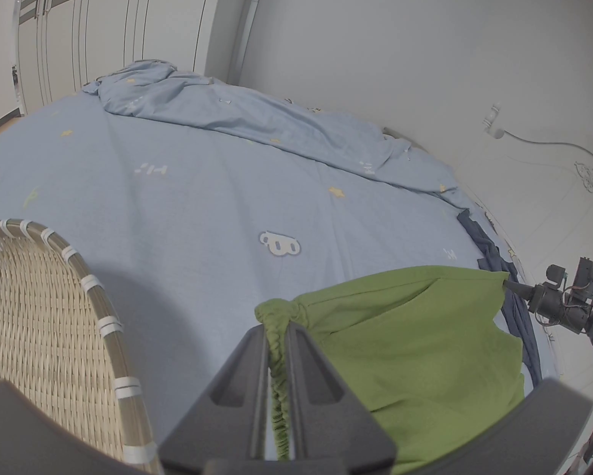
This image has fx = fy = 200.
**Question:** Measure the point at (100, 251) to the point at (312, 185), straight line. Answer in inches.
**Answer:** ~12.9 inches

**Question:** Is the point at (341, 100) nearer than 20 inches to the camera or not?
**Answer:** no

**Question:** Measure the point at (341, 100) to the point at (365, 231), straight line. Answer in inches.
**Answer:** ~51.5 inches

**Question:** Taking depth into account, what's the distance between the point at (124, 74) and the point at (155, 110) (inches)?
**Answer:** ~12.1 inches

